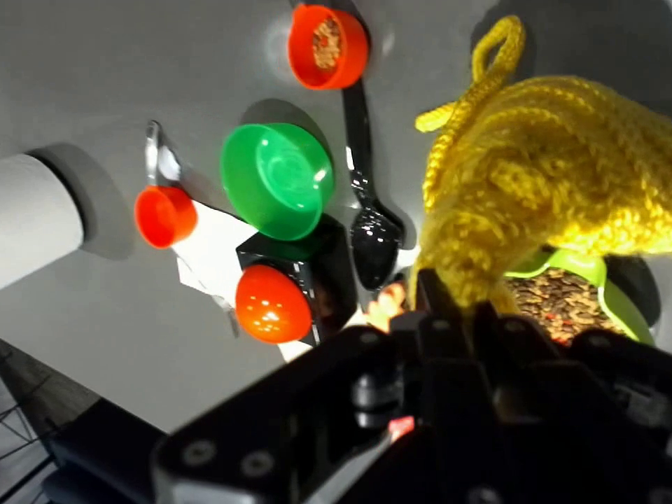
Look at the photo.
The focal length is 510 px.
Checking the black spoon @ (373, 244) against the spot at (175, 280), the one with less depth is the black spoon @ (373, 244).
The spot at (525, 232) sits 16.3cm from the camera.
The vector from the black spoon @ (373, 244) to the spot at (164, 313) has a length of 46.3cm.
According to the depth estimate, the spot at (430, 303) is 14.3cm from the camera.
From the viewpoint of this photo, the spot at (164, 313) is 82.9cm away.
